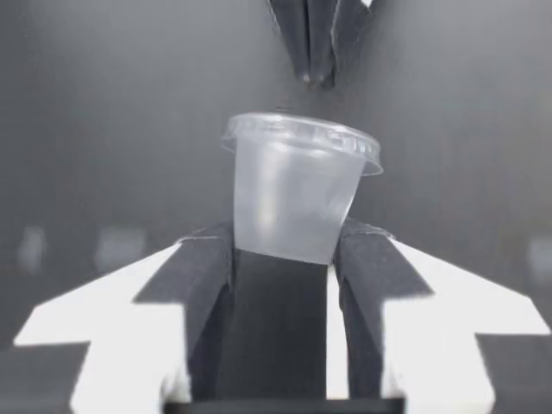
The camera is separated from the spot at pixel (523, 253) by 271mm.
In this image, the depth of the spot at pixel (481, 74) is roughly 346mm.
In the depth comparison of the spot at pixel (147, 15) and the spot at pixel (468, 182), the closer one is the spot at pixel (468, 182).
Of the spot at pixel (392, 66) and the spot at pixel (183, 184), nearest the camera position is the spot at pixel (183, 184).
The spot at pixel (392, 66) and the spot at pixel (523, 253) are 148mm apart.
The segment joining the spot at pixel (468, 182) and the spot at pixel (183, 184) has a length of 156mm.
